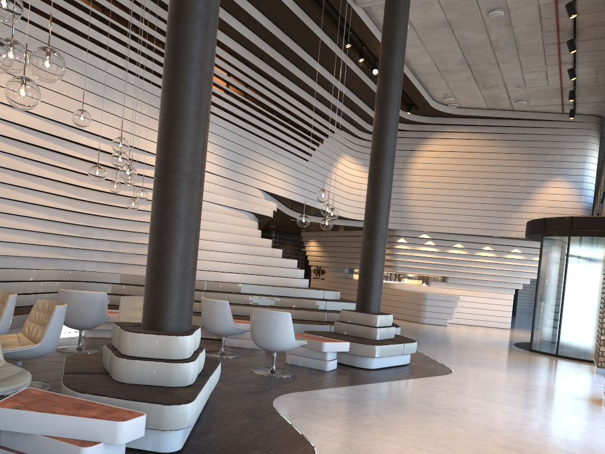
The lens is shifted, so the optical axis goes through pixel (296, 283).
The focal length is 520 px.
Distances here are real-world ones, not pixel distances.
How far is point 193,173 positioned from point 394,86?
4.84 metres

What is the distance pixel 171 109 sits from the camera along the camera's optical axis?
12.4 ft

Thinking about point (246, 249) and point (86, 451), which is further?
point (246, 249)

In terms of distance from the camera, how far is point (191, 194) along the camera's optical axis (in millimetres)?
3850

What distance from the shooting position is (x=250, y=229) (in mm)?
10280

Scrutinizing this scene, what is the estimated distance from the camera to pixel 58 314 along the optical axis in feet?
14.7

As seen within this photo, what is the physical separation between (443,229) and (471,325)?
3.37 m

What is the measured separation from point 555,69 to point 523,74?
0.68m

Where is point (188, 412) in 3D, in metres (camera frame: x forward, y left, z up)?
(3.31, 0.69, -0.82)

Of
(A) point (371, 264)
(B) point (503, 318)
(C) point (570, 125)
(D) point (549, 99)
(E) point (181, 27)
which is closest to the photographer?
(E) point (181, 27)

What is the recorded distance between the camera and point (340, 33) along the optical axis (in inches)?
410

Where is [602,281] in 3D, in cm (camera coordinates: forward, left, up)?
(980, -576, 4)

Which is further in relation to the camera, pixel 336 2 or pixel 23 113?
pixel 336 2

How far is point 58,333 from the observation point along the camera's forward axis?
4.56m

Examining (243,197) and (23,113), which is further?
(243,197)

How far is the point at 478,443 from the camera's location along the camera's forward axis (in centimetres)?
418

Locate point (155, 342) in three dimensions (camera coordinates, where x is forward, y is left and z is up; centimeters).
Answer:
(365, 99, -41)

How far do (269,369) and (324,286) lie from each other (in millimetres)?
12902

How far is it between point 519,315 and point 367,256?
20546mm

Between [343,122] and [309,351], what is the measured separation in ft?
29.6

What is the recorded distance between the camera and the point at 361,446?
3843mm

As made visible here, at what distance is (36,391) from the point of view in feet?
10.5

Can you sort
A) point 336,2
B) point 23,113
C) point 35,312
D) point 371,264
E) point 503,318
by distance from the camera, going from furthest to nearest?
1. point 503,318
2. point 336,2
3. point 371,264
4. point 23,113
5. point 35,312
